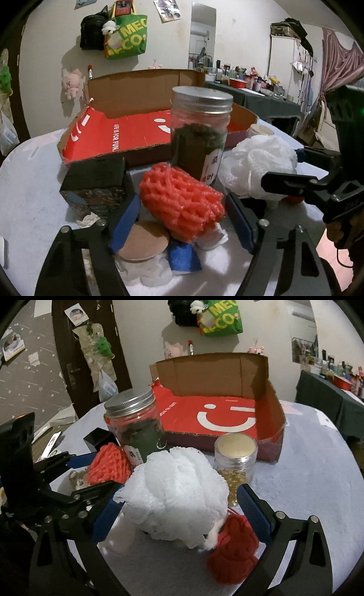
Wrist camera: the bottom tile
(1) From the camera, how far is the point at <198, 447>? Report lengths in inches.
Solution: 8.9 in
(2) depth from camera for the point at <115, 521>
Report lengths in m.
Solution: 0.152 m
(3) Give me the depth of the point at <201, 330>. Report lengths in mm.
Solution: 790 mm
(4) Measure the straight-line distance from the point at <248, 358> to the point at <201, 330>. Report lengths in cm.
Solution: 80.6 cm
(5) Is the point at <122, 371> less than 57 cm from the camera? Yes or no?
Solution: no
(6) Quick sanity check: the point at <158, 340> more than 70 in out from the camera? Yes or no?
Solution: no
